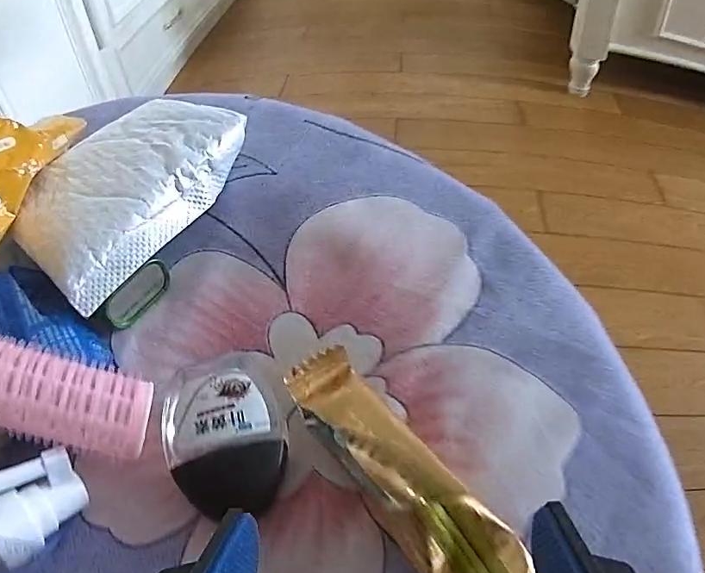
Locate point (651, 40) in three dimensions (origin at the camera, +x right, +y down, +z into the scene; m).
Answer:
(0.750, -0.687, 1.125)

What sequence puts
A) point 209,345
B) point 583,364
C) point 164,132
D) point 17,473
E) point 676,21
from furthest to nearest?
1. point 676,21
2. point 164,132
3. point 209,345
4. point 583,364
5. point 17,473

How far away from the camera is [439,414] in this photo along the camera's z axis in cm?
15.4

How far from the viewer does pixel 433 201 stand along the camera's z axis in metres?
0.209

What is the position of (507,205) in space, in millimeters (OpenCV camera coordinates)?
(296, -164, 996)

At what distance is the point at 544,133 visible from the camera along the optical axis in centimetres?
115.6

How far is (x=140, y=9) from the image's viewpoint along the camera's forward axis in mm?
1156

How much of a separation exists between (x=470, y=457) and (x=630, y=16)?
1.371 meters

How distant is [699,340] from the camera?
77.4 centimetres

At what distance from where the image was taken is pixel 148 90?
130.5cm

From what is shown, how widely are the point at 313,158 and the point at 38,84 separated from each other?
89.1 centimetres

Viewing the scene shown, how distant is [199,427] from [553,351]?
4.48 inches

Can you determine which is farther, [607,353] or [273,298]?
[273,298]

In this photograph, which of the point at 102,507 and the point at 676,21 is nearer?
the point at 102,507

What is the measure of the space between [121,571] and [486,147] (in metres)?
1.121

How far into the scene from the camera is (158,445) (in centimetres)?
16.1

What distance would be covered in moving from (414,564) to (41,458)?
117 millimetres

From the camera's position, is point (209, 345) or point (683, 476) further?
point (683, 476)

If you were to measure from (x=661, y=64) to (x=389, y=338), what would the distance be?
5.818 ft

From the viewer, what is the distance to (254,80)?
1402mm

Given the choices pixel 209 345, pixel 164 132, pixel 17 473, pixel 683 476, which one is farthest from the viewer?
pixel 683 476

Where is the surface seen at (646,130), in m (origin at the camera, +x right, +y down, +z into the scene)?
(0.735, -0.435, 1.175)

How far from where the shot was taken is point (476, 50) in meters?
1.441
